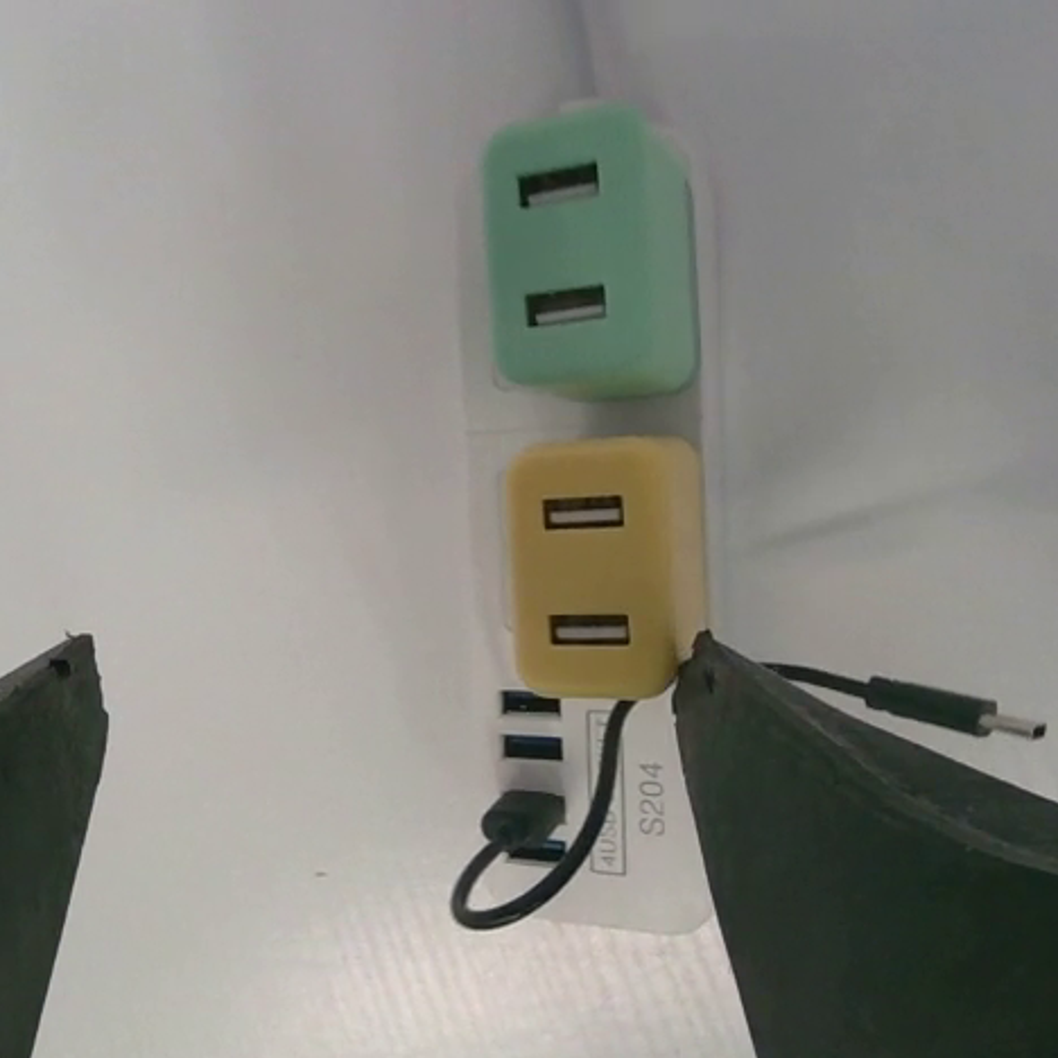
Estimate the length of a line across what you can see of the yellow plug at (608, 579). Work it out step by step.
Physical size ≈ 3.9 cm
Opposite edges: (600, 439), (615, 698)
Size in the image = √((615 - 600)² + (698 - 439)²) = 259 px
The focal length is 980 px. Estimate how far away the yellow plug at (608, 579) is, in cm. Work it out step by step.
Distance = focal length × physical size / size in the image = 980 × 3.9 / 259 = 14.8 cm
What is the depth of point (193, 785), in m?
0.266
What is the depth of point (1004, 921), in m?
0.069
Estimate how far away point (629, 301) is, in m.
0.143
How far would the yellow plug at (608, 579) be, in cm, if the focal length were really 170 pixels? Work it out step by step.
Distance = focal length × physical size / size in the image = 170 × 3.9 / 259 = 2.6 cm
